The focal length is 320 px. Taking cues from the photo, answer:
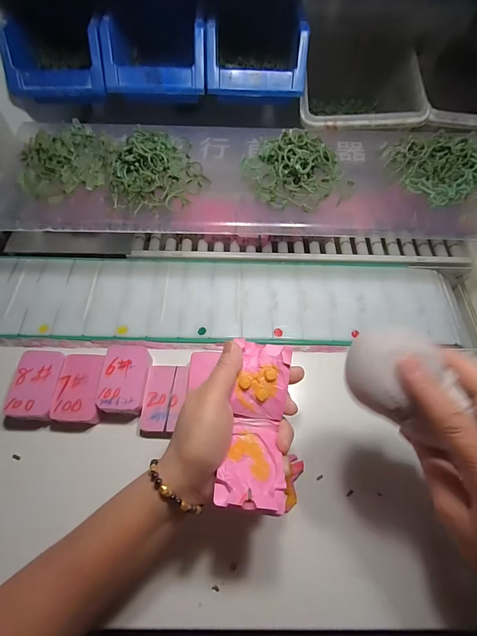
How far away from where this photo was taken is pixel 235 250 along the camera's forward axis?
46.7 centimetres

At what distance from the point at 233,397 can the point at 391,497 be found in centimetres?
19.6

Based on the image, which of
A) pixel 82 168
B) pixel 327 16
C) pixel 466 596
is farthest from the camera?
pixel 327 16

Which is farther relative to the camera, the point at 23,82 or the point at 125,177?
the point at 23,82

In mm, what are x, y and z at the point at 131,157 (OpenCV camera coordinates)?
(-119, -178, 358)

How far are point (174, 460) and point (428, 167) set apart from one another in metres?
0.411

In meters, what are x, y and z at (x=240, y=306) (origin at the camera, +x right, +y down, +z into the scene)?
(0.002, -0.015, 0.413)

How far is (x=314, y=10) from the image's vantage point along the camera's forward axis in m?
0.463

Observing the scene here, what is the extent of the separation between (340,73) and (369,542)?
2.176 feet

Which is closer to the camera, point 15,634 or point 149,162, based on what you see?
point 15,634

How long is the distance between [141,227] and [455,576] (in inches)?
18.17

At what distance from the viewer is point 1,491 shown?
1.539 ft

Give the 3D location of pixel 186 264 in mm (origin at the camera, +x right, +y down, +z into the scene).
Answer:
(-71, -74, 440)

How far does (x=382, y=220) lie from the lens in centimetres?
47.9

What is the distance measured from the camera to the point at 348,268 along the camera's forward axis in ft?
1.442

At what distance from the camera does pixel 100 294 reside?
416mm

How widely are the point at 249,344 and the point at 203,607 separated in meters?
0.232

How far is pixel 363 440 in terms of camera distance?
33.6 cm

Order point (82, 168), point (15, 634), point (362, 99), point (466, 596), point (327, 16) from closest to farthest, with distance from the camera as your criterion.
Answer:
point (15, 634) → point (466, 596) → point (82, 168) → point (327, 16) → point (362, 99)

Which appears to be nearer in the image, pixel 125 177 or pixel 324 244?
pixel 125 177

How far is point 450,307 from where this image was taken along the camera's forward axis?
42.6 centimetres

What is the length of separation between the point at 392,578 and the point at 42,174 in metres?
0.551

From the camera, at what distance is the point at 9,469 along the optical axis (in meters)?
0.478
